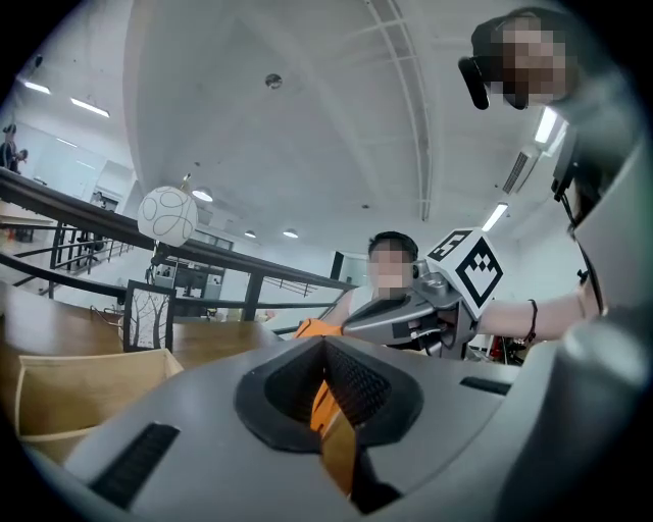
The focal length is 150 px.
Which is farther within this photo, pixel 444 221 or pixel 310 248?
pixel 310 248

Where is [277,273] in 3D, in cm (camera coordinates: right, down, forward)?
(-25.5, 6.9, 81.3)

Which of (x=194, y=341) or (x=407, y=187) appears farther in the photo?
(x=407, y=187)

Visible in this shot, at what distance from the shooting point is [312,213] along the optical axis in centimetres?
501.2

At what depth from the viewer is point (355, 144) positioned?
94.26 inches

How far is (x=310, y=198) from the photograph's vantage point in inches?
166.21

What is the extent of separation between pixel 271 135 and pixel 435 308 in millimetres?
3526

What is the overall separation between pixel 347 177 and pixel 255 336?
11.898ft

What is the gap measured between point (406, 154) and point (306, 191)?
2.585 meters

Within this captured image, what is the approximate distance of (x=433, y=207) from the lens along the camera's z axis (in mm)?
3379

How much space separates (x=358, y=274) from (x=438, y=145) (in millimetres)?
5005

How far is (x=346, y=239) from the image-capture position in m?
5.660

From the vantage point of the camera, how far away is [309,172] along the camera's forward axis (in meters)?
3.294

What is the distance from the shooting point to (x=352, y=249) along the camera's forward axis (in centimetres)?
601.0

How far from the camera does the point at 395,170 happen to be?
2.751m

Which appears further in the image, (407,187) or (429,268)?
(407,187)

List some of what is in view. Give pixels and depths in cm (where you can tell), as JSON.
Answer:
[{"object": "pack", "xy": [318, 329], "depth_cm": 17.9}, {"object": "holder", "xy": [61, 393]}]

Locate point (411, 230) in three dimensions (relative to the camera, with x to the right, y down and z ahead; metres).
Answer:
(2.764, -0.956, 4.437)
